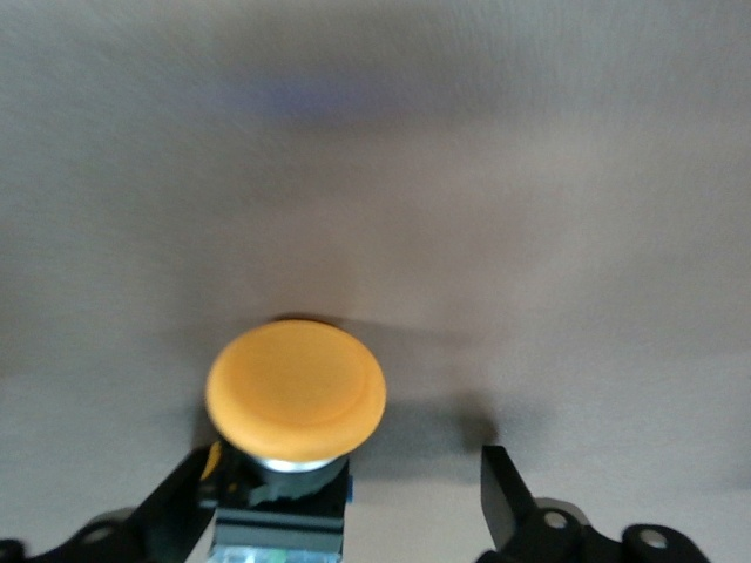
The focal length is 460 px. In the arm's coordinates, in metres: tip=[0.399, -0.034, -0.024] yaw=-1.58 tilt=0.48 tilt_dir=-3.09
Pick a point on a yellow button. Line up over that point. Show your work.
Yellow button: at (296, 391)
Spot straight below the gripper: (350, 458)
Gap right in the picture ≈ -0.009 m
Gap up in the picture ≈ 0.069 m
Picture right, in the arm's axes = (cos(yaw), sin(yaw)) = (cos(-1.58), sin(-1.58)) = (-0.009, -1.000)
Picture up, in the arm's axes = (-sin(yaw), cos(yaw)) = (1.000, -0.009)
Move = gap right * picture right + gap up * picture up = -0.009 * (-0.009, -1.000) + 0.069 * (1.000, -0.009) = (0.069, 0.008) m
Target = tip + move = (0.399, -0.034) + (0.069, 0.008) = (0.468, -0.026) m
Length of the move = sqrt(0.069^2 + 0.008^2) = 0.069 m
Lined up before moving (within 0.02 m)? 0.069 >= 0.02, so no
